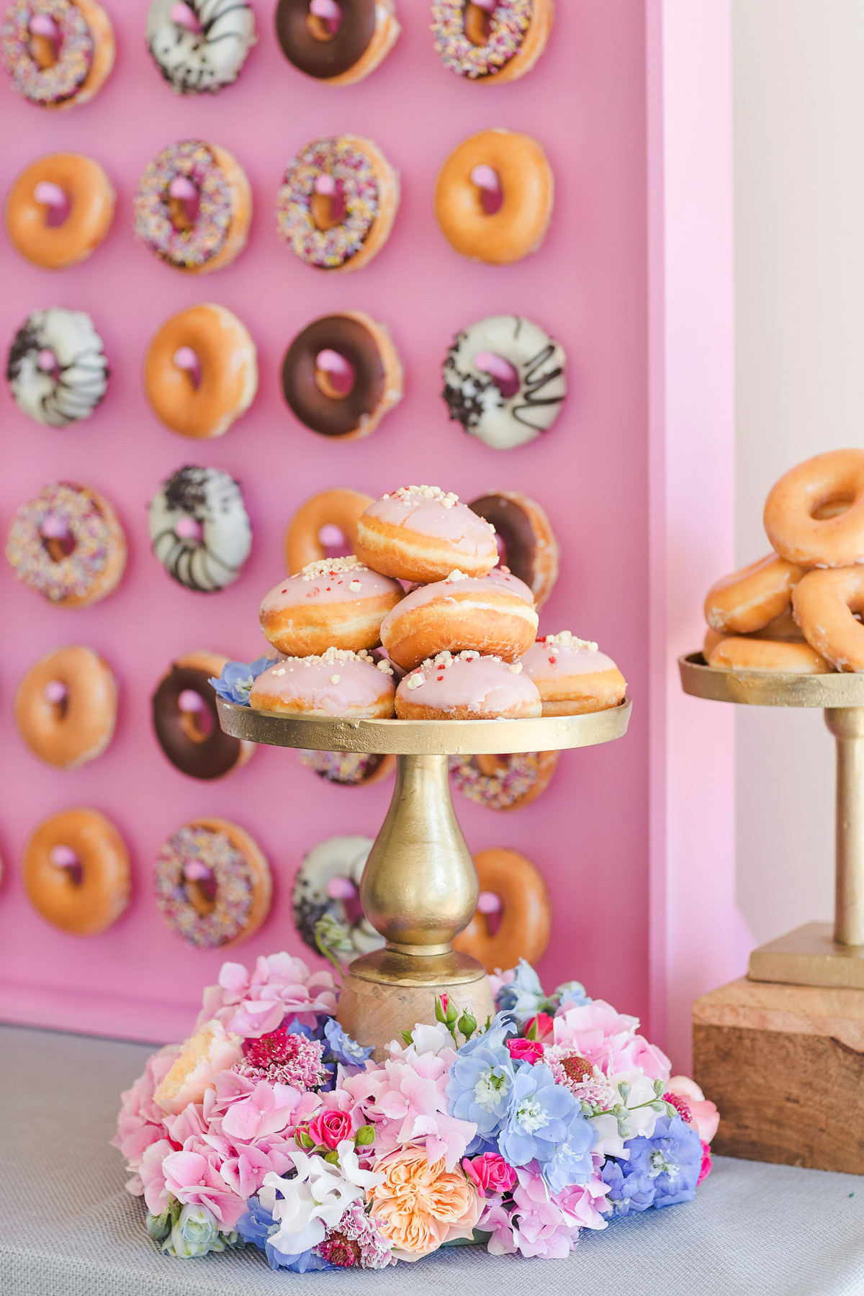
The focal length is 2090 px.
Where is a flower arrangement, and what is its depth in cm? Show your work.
Pixel: (403, 1125)
Opposite edges: (118, 1130), (714, 1120)
Span in the image = sqrt((714 - 118)**2 + (1130 - 1120)**2) = 596 px
True span ~ 30.7 cm
Distance from the camera = focal length * true span / span in the image = 2090 * 30.7 / 596 = 107.7 cm
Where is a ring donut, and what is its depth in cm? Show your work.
Pixel: (201, 371)
Opposite edges: (191, 435), (212, 302)
Span in the image = sqrt((212 - 191)**2 + (435 - 302)**2) = 135 px
True span ~ 9.4 cm
Distance from the camera = focal length * true span / span in the image = 2090 * 9.4 / 135 = 145.5 cm
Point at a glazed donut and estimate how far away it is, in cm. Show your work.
Pixel: (461, 620)
Opposite edges: (381, 631), (533, 608)
Span in the image = sqrt((533 - 381)**2 + (631 - 608)**2) = 154 px
True span ~ 8.0 cm
Distance from the camera = focal length * true span / span in the image = 2090 * 8.0 / 154 = 108.6 cm
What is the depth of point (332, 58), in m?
1.387
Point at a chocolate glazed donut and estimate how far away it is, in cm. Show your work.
Pixel: (186, 723)
Opposite edges: (180, 657), (210, 777)
Span in the image = sqrt((210 - 180)**2 + (777 - 657)**2) = 124 px
True span ~ 8.7 cm
Distance from the camera = focal length * true span / span in the image = 2090 * 8.7 / 124 = 146.6 cm
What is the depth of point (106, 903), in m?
1.506
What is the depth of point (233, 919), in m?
1.459
